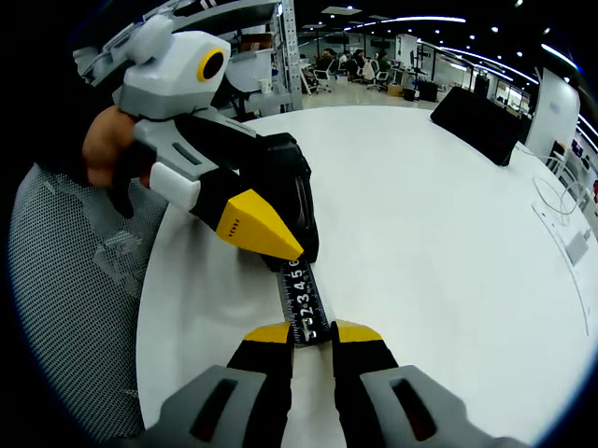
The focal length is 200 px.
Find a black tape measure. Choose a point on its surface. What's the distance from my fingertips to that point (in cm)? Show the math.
Where the fingertips would meet: pixel (313, 319), depth ≈ 12.5 cm
Black tape measure: pixel (300, 296), depth ≈ 12.2 cm
Ahead = object depth − fingertip depth = 12.2 − 12.5 = -0.3 cm
Right of the fingertips ≈ -0.8 cm
Down from the fingertips ≈ -1.9 cm
Total distance = √(ahead² + right² + down²) = √((-0.3)² + (-0.8)² + (-1.9)²) = 2.1 cm
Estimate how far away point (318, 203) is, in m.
0.201
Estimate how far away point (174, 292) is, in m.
0.143
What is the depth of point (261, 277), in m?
0.151
